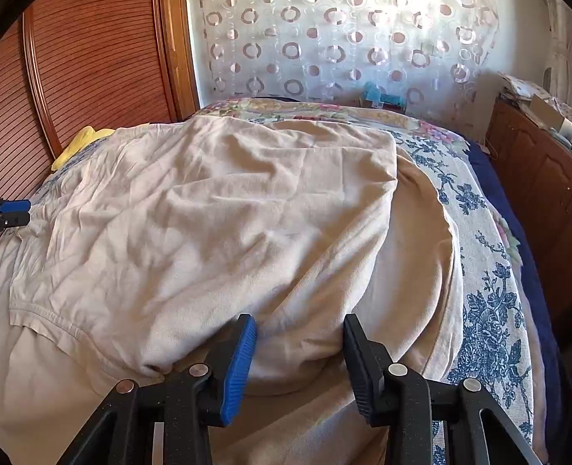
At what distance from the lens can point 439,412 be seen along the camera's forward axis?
5.5 cm

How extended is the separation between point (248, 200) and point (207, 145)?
0.121m

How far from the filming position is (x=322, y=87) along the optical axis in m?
1.773

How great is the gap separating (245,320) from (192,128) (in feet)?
0.917

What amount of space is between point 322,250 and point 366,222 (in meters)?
0.033

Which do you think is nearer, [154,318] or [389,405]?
[389,405]

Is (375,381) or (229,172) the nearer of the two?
(375,381)

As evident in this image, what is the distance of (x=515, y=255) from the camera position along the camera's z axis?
50.5 cm

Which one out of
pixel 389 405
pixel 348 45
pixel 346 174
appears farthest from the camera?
pixel 348 45

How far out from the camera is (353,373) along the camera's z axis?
0.083 meters

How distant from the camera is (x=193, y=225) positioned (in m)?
0.182

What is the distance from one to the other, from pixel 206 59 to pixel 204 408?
245.9 centimetres

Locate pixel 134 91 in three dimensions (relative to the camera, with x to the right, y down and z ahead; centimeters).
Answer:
(-70.0, -67.3, 90.7)

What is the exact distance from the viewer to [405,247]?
161 mm

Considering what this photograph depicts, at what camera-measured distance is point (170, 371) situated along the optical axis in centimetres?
10.5

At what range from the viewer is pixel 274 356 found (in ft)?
0.350

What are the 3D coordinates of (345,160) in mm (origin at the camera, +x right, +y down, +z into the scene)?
(51, -64, 215)
